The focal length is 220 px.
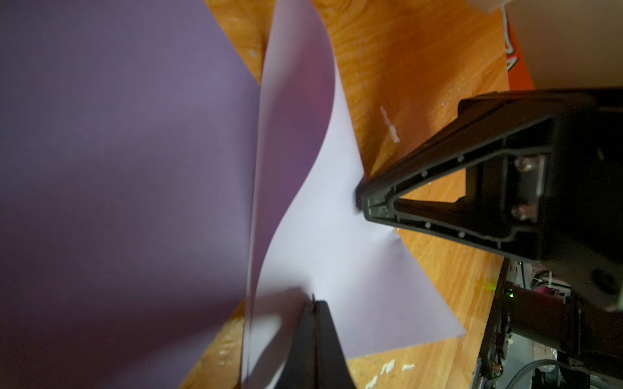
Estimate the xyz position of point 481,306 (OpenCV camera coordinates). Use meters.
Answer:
(0.209, 0.138, 0.272)

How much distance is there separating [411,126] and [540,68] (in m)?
0.068

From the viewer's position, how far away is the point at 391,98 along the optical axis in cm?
14.2

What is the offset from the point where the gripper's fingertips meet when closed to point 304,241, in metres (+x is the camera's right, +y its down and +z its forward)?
(-0.004, -0.029, 0.000)

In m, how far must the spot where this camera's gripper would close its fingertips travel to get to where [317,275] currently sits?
0.014

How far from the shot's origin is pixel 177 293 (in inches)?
2.61

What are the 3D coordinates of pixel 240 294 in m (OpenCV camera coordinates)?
(-0.027, 0.036, 0.079)

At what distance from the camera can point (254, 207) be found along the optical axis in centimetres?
8.2

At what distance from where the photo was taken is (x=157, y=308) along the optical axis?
0.207 ft

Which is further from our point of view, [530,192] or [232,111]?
[530,192]

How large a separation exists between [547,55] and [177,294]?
173 mm

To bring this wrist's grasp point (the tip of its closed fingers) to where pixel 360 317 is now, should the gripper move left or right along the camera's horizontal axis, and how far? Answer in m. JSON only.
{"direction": "right", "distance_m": 0.026}

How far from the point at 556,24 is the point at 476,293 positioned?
0.875 feet

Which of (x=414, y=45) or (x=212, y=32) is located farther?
(x=414, y=45)

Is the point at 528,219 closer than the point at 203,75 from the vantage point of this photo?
No

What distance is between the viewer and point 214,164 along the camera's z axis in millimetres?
73

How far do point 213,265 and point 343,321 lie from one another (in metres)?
0.073

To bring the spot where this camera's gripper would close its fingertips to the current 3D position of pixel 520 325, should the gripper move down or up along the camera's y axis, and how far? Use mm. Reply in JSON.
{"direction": "down", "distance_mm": 136}

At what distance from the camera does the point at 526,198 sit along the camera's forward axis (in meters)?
0.105

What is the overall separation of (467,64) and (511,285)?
31.4 cm

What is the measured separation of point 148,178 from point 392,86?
0.464 ft

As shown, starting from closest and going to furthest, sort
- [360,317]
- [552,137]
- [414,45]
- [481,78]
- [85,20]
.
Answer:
1. [85,20]
2. [552,137]
3. [360,317]
4. [414,45]
5. [481,78]

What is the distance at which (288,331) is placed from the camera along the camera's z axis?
9.1cm

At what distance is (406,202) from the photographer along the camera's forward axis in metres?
0.121

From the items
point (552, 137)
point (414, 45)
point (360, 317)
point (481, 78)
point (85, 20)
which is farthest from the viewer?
point (481, 78)

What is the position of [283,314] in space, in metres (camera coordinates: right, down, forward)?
(-0.013, 0.048, 0.089)

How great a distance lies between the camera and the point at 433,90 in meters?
0.183
